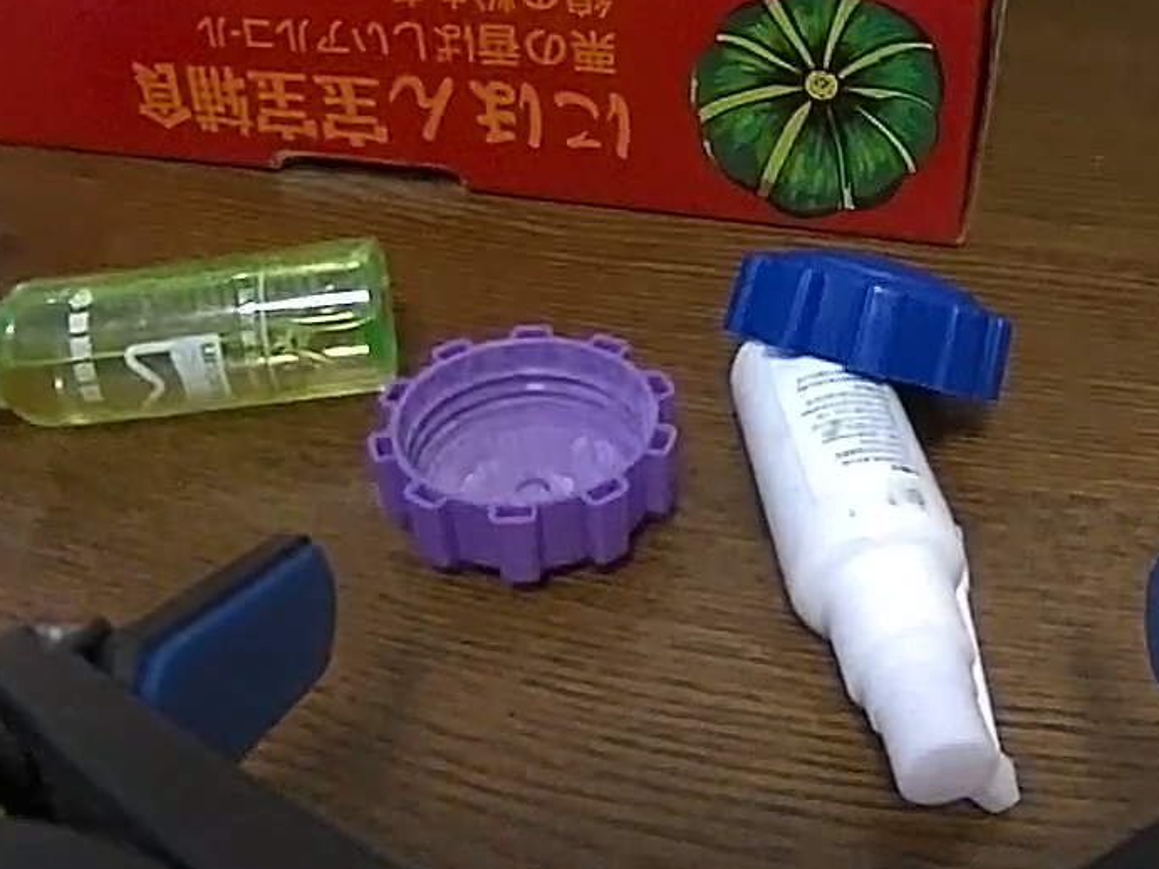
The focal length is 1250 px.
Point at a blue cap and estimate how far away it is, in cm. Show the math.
Position in the image: (876, 317)
Opposite edges: (734, 280), (1006, 353)
Size in the image = √((1006 - 734)² + (353 - 280)²) = 282 px
True size ≈ 5.2 cm
Depth = focal length × true size / size in the image = 1250 × 5.2 / 282 = 23.0 cm
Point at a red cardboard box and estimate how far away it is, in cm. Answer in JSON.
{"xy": [737, 7], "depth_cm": 28.2}
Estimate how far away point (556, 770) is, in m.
0.175
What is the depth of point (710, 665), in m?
0.194
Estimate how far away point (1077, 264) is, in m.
0.299
